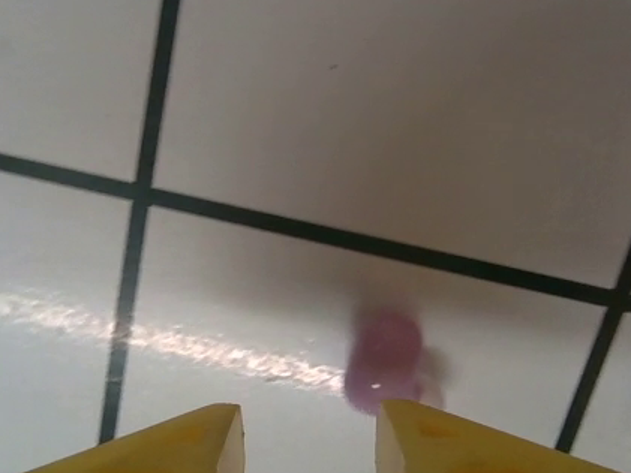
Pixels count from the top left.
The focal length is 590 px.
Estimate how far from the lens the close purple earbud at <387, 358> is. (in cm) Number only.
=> 12.4
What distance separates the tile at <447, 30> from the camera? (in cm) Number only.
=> 10.9
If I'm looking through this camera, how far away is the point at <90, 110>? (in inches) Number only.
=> 4.6
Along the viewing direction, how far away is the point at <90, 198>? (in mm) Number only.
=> 121
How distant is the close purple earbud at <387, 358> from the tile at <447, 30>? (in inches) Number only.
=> 2.6
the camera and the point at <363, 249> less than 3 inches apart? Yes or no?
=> no
